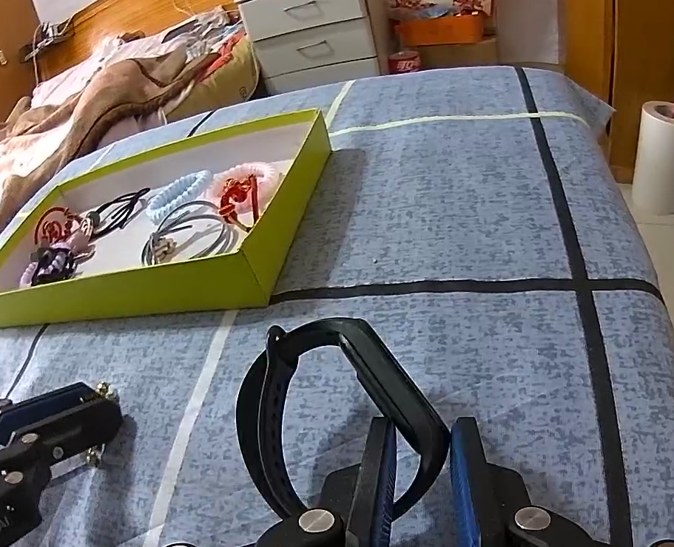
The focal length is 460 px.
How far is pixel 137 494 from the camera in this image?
151mm

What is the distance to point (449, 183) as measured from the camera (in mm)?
239

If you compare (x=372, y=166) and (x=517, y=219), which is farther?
(x=372, y=166)

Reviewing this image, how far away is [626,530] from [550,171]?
7.40 inches

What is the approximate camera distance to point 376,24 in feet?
4.163

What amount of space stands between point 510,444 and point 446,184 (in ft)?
0.503

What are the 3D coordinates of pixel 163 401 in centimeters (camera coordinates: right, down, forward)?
(-7.7, 5.3, 18.3)

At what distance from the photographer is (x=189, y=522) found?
0.450ft

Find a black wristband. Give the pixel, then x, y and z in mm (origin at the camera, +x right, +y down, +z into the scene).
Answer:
[341,406], at (1, 46, 155)

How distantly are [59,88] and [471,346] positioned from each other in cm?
222.6

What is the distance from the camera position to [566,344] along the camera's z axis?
14.6 centimetres

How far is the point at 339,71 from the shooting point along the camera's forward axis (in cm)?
133.8

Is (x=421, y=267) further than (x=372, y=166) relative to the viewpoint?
No

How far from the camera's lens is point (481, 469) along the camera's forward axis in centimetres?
8.7

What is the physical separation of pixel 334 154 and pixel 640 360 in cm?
23.1

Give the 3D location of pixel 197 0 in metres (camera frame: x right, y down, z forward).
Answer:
(-0.619, -1.125, 1.580)

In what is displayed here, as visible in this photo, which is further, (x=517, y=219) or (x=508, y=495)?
(x=517, y=219)

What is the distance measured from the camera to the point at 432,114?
31.1 cm
